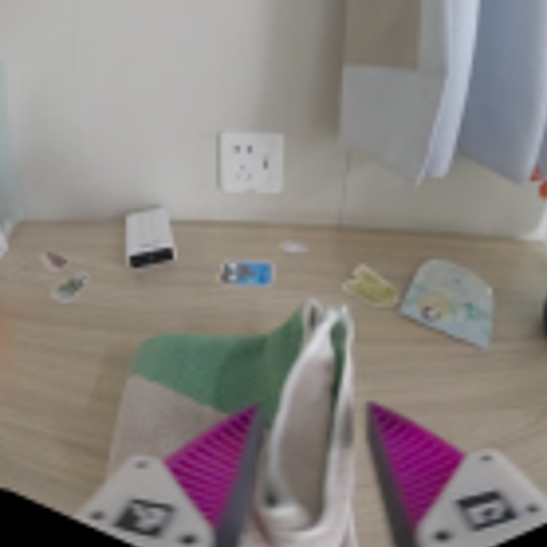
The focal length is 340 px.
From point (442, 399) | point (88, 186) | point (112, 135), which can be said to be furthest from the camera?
point (88, 186)

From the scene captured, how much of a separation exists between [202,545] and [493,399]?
0.315 metres

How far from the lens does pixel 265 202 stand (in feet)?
1.650

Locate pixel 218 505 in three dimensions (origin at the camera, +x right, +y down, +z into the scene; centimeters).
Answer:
(-1.8, 6.5, 8.0)

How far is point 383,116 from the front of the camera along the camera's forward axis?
0.973 feet

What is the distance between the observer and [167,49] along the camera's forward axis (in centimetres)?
36.7

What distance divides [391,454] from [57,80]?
58.9 centimetres

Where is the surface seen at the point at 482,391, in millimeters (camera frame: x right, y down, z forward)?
(201, 117, 278)

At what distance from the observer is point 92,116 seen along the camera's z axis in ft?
1.377

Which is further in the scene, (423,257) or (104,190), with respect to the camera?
(104,190)

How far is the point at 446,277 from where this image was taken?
16.40 inches

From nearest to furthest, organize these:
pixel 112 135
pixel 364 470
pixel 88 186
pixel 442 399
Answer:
pixel 364 470 → pixel 442 399 → pixel 112 135 → pixel 88 186

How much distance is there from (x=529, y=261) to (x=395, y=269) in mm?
271

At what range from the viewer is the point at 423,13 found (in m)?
0.213

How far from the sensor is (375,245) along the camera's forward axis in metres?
0.478

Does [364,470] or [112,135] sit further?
[112,135]

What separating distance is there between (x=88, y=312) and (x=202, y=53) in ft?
1.138

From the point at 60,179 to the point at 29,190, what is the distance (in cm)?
9.0

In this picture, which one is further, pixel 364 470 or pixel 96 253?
pixel 96 253

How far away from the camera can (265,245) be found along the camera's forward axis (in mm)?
470

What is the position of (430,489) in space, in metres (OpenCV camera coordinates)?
(0.044, 0.063, 0.077)

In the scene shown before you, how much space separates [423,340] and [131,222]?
41.0 centimetres

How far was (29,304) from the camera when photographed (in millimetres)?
360
